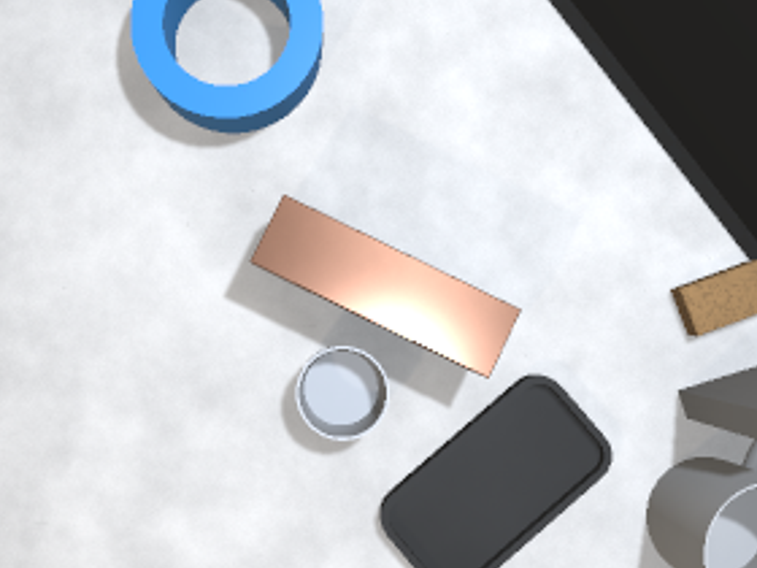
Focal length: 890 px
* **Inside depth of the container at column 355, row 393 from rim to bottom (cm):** 3.3
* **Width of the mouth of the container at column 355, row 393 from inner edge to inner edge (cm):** 5.2
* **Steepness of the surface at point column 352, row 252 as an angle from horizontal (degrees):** 0
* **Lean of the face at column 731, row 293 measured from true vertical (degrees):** 90
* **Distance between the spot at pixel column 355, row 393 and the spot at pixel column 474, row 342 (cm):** 9.7
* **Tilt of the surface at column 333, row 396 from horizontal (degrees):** 0
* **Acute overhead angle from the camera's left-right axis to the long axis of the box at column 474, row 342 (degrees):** 26
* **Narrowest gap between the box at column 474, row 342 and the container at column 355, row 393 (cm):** 1.8
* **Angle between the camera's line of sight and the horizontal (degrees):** 86
